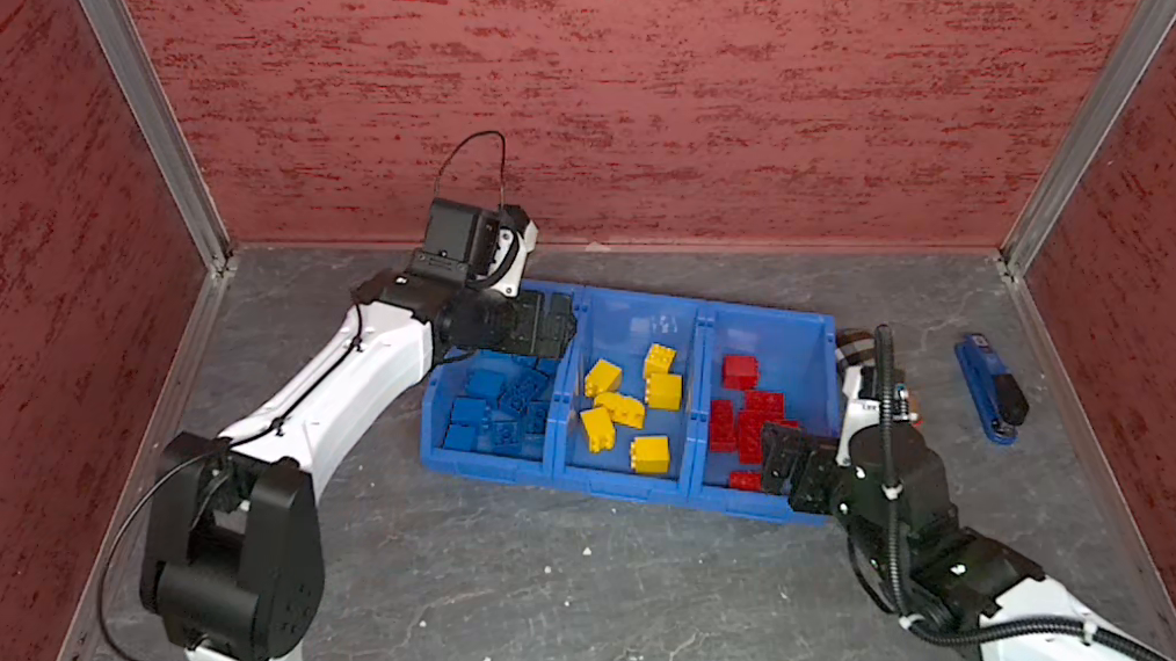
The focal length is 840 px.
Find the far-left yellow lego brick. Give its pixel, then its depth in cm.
(623, 409), 104.0 cm
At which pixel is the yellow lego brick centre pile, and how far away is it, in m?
(662, 390), 1.049 m
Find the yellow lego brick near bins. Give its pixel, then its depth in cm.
(659, 373), 106.7 cm
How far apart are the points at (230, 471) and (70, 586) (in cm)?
57.9
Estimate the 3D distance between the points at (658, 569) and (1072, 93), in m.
0.790
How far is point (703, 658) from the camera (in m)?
0.870
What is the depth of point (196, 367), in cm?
113.0
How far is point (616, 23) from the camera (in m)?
0.980
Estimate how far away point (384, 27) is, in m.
0.985
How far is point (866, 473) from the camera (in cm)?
63.7
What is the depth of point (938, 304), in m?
1.183
